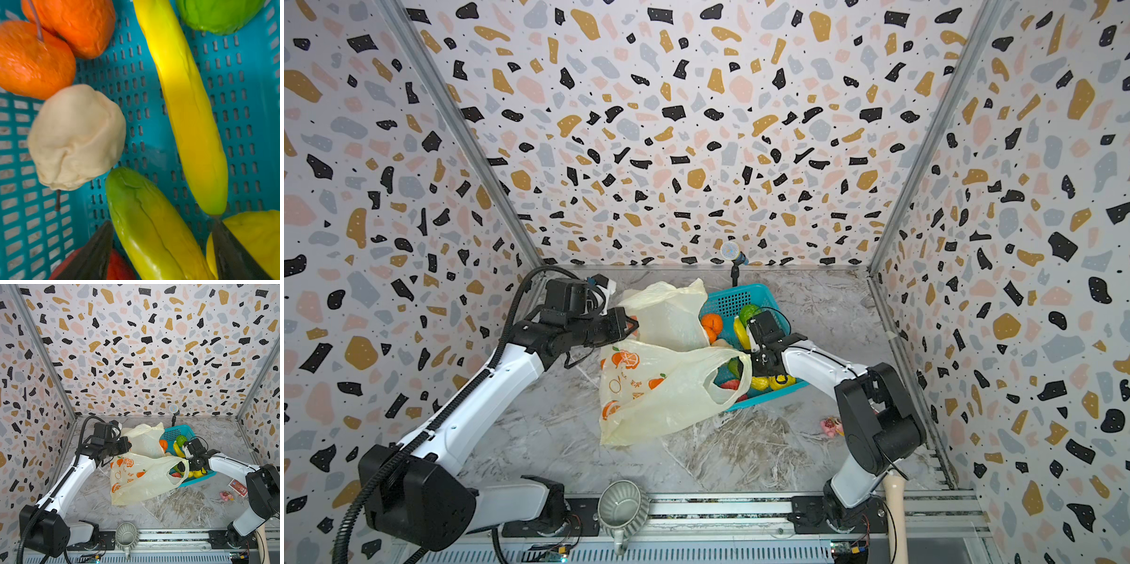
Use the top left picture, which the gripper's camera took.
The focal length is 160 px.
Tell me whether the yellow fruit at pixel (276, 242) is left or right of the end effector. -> Right.
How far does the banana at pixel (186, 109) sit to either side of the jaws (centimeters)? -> 2.0 cm to the right.
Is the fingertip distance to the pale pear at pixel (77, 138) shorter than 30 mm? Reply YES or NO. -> NO.
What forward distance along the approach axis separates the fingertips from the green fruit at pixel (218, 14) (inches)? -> 2.7 in.
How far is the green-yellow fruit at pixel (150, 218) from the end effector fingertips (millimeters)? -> 14 mm.
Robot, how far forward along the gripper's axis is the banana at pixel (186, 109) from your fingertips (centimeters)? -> 5.5 cm.
